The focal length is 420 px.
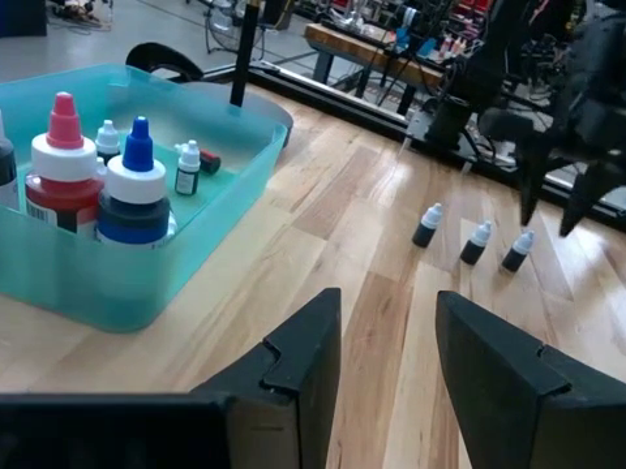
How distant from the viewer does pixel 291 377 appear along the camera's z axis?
63 millimetres

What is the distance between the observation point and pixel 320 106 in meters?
0.773

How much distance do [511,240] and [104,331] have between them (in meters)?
0.467

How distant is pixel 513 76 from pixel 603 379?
25.25 inches

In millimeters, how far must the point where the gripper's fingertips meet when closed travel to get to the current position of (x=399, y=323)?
236

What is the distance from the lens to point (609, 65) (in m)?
0.346

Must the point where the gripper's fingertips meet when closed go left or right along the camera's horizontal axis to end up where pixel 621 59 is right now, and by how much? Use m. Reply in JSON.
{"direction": "right", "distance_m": 0.249}

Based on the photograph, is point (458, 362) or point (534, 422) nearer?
point (534, 422)

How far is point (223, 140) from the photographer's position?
469 mm

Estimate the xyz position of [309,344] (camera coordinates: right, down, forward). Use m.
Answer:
(0.000, 0.019, 0.074)

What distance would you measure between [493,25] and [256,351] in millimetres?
652

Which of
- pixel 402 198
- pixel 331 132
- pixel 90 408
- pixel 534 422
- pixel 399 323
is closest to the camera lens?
pixel 90 408

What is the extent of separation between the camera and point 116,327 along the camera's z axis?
26.1cm

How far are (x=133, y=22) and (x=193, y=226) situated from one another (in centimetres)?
432.0

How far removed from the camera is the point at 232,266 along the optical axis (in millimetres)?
340

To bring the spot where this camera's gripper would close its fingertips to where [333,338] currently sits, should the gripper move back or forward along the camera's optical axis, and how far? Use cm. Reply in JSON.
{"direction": "back", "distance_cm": 2.4}

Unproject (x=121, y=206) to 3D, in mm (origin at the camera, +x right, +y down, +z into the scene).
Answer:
(-99, -15, 231)

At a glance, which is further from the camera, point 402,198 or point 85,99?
point 402,198

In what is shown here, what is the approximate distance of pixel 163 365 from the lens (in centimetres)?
25.2

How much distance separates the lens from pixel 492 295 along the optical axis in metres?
0.406

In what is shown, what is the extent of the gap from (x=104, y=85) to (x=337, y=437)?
0.404 m

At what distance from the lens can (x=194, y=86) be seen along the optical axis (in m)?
0.590

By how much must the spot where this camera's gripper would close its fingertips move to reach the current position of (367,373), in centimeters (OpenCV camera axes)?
(1.5, 7.4, 17.5)

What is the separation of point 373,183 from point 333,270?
8.66 inches

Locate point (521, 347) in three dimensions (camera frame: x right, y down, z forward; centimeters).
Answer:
(3.6, 2.0, 7.0)

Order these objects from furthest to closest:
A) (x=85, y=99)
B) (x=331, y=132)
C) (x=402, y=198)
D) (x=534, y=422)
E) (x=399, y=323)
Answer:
(x=331, y=132) → (x=402, y=198) → (x=85, y=99) → (x=399, y=323) → (x=534, y=422)

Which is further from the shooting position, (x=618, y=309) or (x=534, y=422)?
(x=618, y=309)
